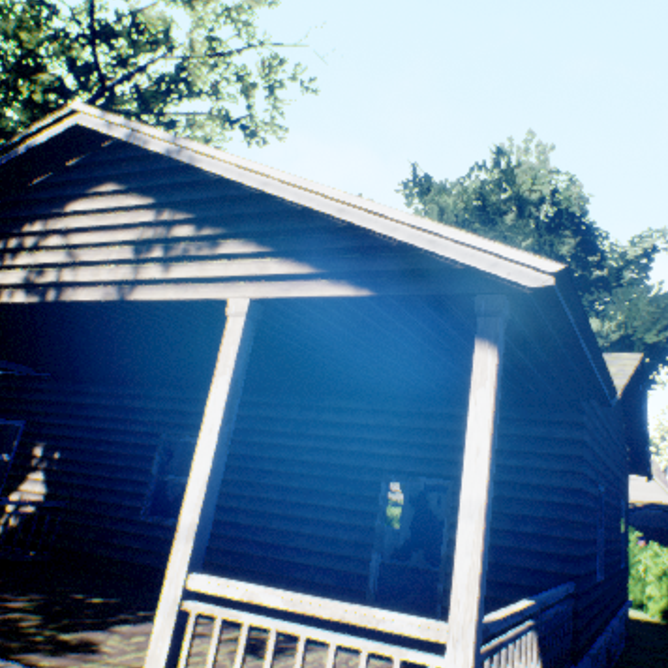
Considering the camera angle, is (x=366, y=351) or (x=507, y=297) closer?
(x=507, y=297)

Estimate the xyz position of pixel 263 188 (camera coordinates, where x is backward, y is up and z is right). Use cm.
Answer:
(-560, 135, -61)

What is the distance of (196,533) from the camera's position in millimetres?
5488

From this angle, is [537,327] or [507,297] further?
[537,327]

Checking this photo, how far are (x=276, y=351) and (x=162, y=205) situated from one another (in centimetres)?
232

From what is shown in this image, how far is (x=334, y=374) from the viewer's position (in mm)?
9039

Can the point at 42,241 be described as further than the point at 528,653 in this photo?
Yes

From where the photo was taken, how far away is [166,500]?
15.5m

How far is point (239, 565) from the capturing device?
10998mm

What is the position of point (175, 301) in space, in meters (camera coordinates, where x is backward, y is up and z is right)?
(-6.48, 0.36, -1.56)

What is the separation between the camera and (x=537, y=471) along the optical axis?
8881mm

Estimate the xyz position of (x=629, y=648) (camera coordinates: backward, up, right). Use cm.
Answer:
(-1524, -817, 775)

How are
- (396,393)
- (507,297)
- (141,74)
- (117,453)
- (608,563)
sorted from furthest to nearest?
(141,74), (117,453), (608,563), (396,393), (507,297)

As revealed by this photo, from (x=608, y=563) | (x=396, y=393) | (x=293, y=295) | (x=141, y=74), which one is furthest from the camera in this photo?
(x=141, y=74)

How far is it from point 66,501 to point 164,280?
8503 mm

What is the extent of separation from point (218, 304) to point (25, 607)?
5.36 metres

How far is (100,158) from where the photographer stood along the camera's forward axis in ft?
25.9

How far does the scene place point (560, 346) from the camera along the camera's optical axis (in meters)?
5.78

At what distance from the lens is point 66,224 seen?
25.5ft

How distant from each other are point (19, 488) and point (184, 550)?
1031 cm

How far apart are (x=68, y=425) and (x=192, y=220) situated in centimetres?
900

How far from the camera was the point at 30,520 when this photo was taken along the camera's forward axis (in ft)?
45.2

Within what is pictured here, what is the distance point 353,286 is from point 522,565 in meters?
5.59
